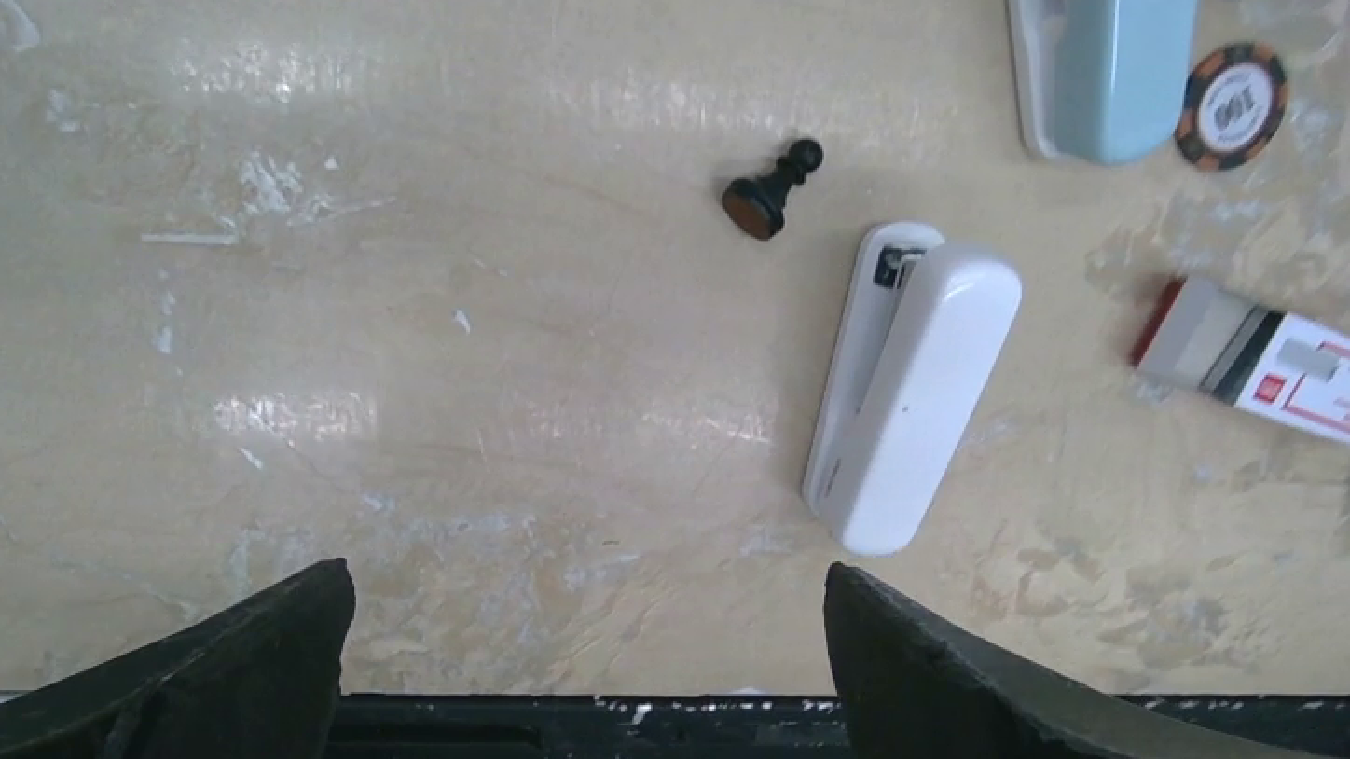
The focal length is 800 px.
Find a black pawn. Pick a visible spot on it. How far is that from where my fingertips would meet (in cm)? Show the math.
Where the fingertips would meet: at (588, 577), depth ~ 14.8 cm
Black pawn: at (759, 194), depth ~ 23.6 cm
Forward = object depth - fingertip depth = 23.6 - 14.8 = 8.8 cm
Right of the fingertips ~ 4.6 cm
Down from the fingertips ~ -9.8 cm
Straight-line distance = sqrt(forward**2 + right**2 + down**2) = sqrt(8.8**2 + 4.6**2 + (-9.8)**2) = 14.0 cm
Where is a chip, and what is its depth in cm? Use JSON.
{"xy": [1237, 88], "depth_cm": 26.4}
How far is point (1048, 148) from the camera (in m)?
0.253
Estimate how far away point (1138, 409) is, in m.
0.306
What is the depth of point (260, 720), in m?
0.108
